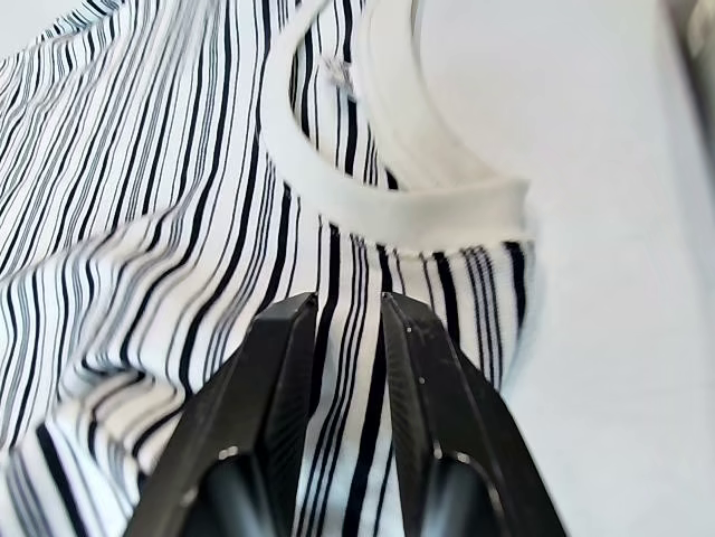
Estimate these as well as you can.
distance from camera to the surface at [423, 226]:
12 centimetres
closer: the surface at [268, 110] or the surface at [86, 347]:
the surface at [86, 347]
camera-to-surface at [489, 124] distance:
13 centimetres
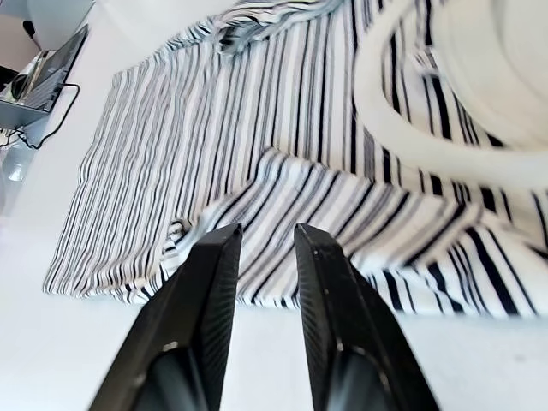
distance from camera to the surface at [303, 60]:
21 centimetres
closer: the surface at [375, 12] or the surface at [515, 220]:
the surface at [515, 220]
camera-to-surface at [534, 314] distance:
10 centimetres
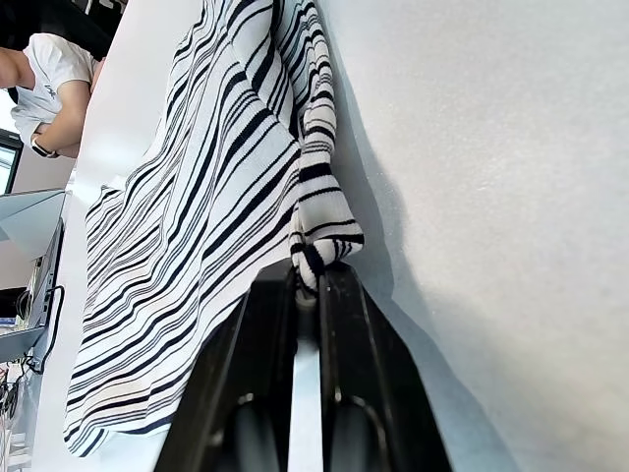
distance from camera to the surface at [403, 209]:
10 centimetres
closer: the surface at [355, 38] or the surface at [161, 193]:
the surface at [355, 38]
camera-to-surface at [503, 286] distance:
8 centimetres
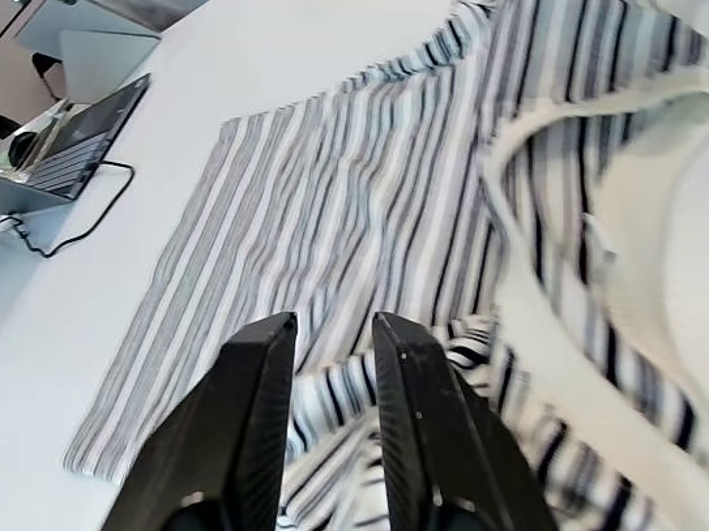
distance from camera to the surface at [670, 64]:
19 centimetres
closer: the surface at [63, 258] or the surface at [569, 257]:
the surface at [569, 257]
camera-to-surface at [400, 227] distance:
22 centimetres
